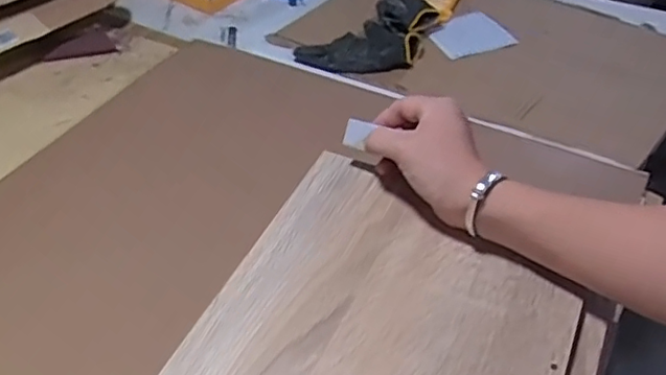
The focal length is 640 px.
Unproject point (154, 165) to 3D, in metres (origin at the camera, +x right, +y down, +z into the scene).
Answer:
(-0.189, -0.023, 0.662)

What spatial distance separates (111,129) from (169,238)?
0.435ft

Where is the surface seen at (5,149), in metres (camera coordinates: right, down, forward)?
(-0.515, -0.059, 0.975)

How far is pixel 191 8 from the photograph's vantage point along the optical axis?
1.270 m

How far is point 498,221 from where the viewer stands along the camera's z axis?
0.457 meters

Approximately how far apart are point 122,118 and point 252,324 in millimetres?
314

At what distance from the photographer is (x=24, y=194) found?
676 mm

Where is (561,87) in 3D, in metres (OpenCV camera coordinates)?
(0.387, -0.169, 1.120)

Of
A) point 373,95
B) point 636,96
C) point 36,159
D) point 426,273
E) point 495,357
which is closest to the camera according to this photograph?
point 495,357

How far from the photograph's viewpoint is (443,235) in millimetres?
505

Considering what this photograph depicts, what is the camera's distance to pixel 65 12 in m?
1.110

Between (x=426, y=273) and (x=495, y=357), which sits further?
(x=426, y=273)

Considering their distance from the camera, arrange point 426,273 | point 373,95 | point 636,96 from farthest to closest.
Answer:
1. point 636,96
2. point 373,95
3. point 426,273

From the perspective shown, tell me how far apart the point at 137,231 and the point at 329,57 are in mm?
546

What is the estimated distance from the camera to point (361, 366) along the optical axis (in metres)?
0.417

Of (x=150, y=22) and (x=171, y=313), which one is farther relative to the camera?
(x=150, y=22)

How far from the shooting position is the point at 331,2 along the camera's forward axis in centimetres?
132.3

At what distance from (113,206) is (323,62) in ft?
1.728

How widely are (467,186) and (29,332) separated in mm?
513

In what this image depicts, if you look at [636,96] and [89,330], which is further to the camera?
[636,96]

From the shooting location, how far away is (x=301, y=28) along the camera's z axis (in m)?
1.343

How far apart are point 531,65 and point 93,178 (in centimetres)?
72.7

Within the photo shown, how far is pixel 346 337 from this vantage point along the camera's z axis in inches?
17.08
